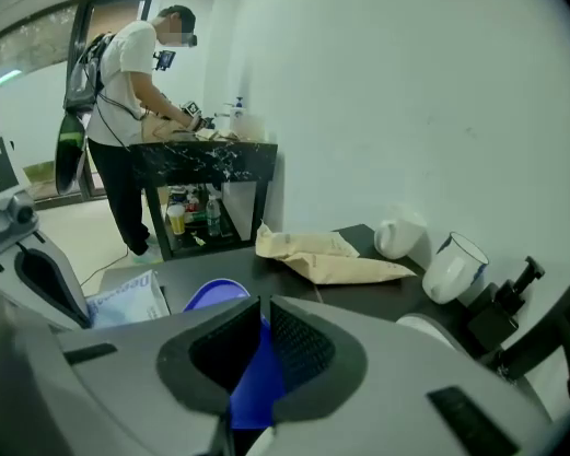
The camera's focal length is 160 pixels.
* **real distance point (167, 293) to point (348, 232):** 32.1 cm
* **point (348, 232) depth:** 33.3 cm
* **farther from camera (point (306, 85) vs point (167, 293)):** Point (306, 85)
* **point (248, 289) depth value:** 17.6 cm
